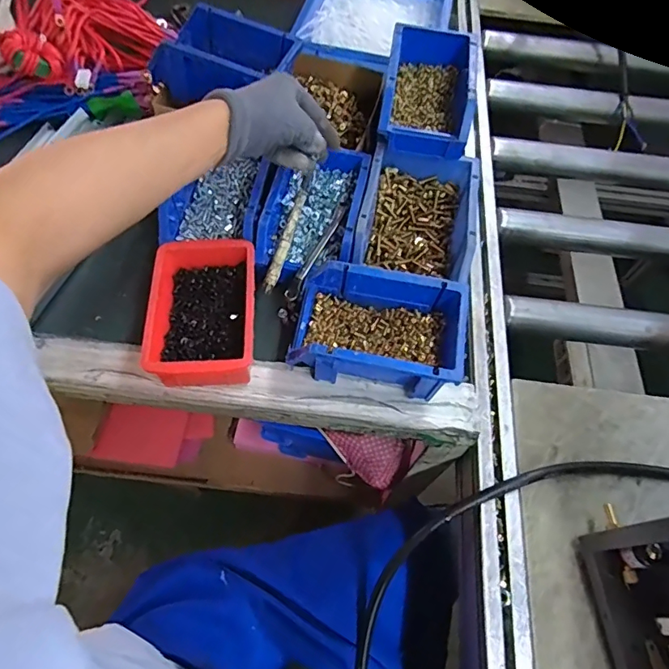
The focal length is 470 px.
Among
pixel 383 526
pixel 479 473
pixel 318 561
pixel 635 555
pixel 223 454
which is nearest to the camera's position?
pixel 635 555

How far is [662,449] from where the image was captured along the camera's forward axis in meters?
0.498

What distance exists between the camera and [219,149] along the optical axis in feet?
1.281

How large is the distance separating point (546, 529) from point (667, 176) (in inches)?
24.65

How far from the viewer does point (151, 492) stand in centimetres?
114.2

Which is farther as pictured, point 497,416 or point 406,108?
point 406,108

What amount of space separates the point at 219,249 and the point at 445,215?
0.876ft

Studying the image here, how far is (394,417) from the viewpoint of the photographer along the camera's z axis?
1.536 feet

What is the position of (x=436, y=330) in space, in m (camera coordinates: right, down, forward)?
(0.103, -0.005, 0.482)

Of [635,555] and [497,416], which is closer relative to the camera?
[635,555]

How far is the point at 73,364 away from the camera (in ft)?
1.540

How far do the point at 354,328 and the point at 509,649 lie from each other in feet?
1.034

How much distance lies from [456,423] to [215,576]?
275 millimetres

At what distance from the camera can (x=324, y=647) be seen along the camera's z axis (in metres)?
0.484

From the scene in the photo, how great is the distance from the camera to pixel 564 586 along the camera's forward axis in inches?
16.80

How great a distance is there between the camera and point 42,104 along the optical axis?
24.65 inches

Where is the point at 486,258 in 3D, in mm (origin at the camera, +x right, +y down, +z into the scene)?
(194, -97, 607)

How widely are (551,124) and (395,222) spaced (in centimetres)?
80.7

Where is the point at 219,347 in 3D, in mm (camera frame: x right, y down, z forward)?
(-115, 12, 472)

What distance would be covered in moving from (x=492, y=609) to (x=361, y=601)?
156 mm

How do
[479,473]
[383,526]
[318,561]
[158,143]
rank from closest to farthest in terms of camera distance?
[158,143], [479,473], [318,561], [383,526]

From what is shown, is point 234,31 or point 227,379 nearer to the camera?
point 227,379

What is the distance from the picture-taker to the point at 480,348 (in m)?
0.544
